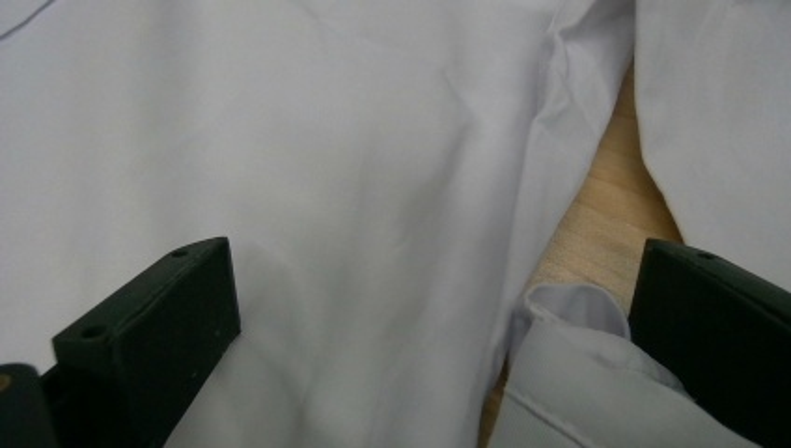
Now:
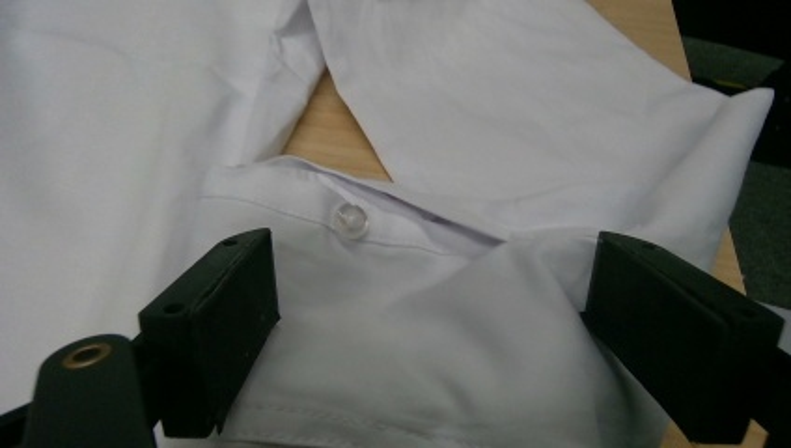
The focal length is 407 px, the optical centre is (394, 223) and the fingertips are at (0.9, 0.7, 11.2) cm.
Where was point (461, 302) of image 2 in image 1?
out of view
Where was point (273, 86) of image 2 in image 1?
[550, 135]
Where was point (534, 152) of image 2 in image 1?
out of view
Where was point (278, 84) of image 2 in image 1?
[558, 133]
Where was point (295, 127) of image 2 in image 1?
[568, 208]
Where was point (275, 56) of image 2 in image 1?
[560, 81]
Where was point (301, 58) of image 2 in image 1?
[592, 87]
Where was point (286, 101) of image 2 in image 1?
[567, 166]
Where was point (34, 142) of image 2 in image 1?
[192, 137]
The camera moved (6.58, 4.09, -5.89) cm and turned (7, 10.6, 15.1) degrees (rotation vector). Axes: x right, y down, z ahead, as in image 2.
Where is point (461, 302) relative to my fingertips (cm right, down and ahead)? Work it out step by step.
Same point in image 1: out of view, so can't triangulate
Depth by eye ≈ 11.0 cm
Right of the camera = (x − centre x) × depth / focal length = (461 − 394) × 11.0 / 407 = 1.8 cm
Down from the camera = (y − centre y) × depth / focal length = (302 − 223) × 11.0 / 407 = 2.1 cm
Offset = (right, down, depth) − fingertips = (1.8, 2.1, 11.0) − (0.9, 0.7, 11.2) = (0.9, 1.4, -0.2) cm
Between the fingers? maybe
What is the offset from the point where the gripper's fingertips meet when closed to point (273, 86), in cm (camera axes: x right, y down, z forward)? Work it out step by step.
Same point in image 1: (550, 135)
Lens distortion: small
Corrected for the turn = (550, 135) rotated by (-7, -10.6, -15.1) degrees = (447, 163)
Disparity in x = 447 − 273 = 174 px
Pixels from centre = 447 − 394 = 53 px
Depth = (focal length × move right − pixels from centre × move ahead) / disparity = (407 × 6.58 − 53 × (-5.89)) / 174 = (2678.06 − (-312.17)) / 174 = 2990.23 / 174 = 17.2 cm
Right of the camera = (x − centre x) × depth / focal length = (273 − 394) × 17.2 / 407 = -5.1 cm
Down from the camera = (y − centre y) × depth / focal length = (86 − 223) × 17.2 / 407 = -5.8 cm
Offset = (right, down, depth) − fingertips = (-5.1, -5.8, 17.2) − (0.9, 0.7, 11.2) = (-6.0, -6.5, 6.0) cm
Between the fingers? no
